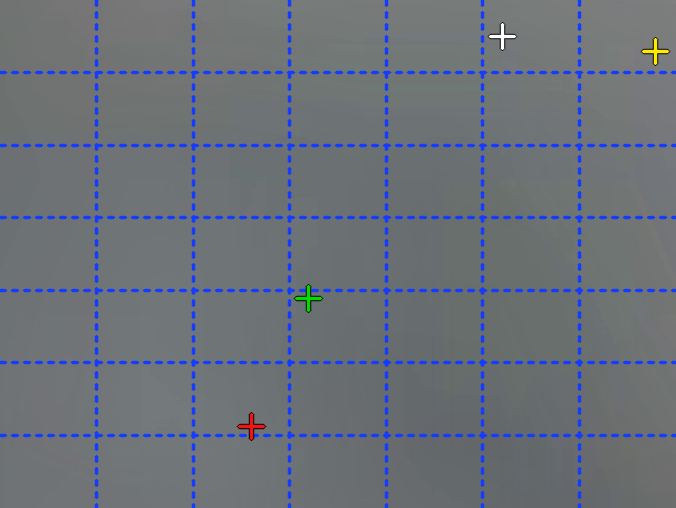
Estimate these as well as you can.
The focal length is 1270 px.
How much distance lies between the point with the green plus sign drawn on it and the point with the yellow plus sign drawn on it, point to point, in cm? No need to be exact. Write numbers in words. Fourteen centimetres
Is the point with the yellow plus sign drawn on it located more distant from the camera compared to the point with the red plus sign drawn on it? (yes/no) No
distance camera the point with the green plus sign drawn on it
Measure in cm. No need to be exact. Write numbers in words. Forty-four centimetres
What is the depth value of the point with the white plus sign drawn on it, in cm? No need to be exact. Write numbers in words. Forty-one centimetres
